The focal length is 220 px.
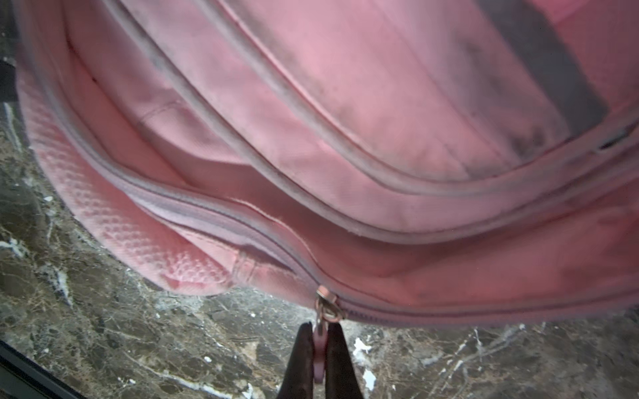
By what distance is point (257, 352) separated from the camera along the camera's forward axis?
16.5cm

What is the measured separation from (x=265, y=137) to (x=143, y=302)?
16.2 centimetres

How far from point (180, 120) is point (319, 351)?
4.24 inches

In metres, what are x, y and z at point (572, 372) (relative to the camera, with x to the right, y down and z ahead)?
(0.164, 0.099, 0.143)

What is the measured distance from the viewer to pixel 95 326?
17.8cm

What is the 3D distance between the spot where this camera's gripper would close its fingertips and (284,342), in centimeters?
8.2

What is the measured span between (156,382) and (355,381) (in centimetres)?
20.3

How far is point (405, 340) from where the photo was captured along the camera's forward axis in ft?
0.497

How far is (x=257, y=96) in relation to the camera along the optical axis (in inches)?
3.71

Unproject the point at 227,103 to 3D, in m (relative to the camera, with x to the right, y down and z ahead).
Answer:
(-0.039, -0.042, 0.097)

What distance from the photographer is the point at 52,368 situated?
0.624 feet

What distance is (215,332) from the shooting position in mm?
167

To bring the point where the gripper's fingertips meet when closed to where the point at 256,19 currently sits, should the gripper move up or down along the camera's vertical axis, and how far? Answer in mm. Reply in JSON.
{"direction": "up", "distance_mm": 119}

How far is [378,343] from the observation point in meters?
0.154

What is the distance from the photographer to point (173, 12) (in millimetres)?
93

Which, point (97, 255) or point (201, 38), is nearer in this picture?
point (201, 38)

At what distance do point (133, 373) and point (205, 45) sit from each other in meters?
0.233

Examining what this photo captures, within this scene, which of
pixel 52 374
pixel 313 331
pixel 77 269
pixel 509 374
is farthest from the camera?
pixel 52 374

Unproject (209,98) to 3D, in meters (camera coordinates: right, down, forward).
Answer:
(-0.048, -0.045, 0.099)

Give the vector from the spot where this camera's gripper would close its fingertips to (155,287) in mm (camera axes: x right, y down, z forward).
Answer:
(-119, 6, 72)

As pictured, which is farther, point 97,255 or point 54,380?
point 54,380

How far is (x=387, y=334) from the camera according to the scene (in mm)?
152

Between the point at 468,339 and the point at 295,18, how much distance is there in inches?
7.64

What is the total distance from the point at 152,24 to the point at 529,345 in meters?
0.263

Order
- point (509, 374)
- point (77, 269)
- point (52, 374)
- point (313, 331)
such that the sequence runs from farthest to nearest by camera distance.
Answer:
1. point (52, 374)
2. point (77, 269)
3. point (509, 374)
4. point (313, 331)

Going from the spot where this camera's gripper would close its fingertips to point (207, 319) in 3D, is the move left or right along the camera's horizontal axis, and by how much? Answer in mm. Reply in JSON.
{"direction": "left", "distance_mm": 80}

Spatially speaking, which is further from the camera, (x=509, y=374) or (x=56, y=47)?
(x=509, y=374)
